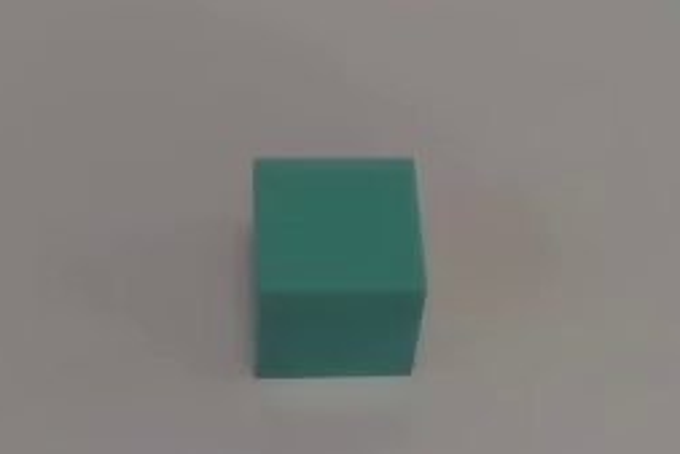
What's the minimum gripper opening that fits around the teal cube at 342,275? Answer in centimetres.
3.7 centimetres, roughly.

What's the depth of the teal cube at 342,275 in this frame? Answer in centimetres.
Roughly 35.7 centimetres from the viewpoint.

